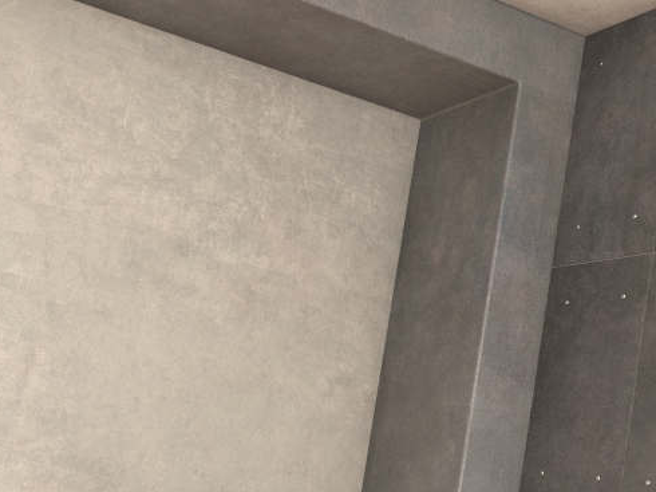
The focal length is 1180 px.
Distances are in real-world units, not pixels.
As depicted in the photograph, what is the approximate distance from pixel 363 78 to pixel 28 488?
2258mm

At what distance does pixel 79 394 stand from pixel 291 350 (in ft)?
3.23

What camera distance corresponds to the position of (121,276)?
4873 mm

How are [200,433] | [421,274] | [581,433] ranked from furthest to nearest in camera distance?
1. [421,274]
2. [200,433]
3. [581,433]

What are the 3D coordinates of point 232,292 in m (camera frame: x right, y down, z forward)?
(-0.41, 0.20, 5.11)

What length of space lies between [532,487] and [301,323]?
1.24 metres

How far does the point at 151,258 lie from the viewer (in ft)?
16.2

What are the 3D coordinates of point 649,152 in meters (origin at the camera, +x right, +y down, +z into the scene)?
(1.23, -0.35, 4.67)

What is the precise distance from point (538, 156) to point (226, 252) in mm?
1374

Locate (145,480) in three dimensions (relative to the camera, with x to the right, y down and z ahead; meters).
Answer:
(-0.76, 0.97, 4.82)

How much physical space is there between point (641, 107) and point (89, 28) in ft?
7.36

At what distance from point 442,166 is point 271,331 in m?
1.08

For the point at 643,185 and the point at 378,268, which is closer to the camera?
the point at 643,185

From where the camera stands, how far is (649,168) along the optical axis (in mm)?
4647

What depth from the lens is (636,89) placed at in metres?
4.84

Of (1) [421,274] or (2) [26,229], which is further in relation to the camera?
(1) [421,274]

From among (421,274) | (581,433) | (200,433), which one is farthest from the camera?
(421,274)

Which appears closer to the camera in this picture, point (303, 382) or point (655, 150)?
point (655, 150)

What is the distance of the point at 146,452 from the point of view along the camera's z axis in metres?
4.84

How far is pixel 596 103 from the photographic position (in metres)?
5.04

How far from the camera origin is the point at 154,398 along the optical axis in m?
4.88

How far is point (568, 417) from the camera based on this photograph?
184 inches

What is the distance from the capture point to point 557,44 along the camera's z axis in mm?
5149
